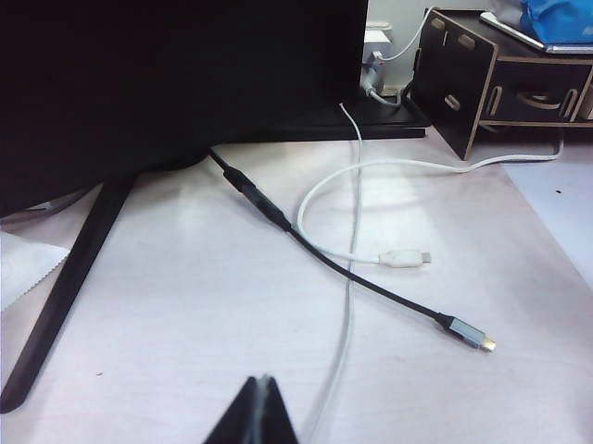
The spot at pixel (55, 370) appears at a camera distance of 9.6 in.
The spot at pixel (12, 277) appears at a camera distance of 11.6 in.
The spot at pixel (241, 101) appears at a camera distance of 14.6 in.
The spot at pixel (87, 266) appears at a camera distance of 12.1 in.
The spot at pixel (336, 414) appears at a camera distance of 8.9 in.
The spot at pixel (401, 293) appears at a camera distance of 11.7 in.
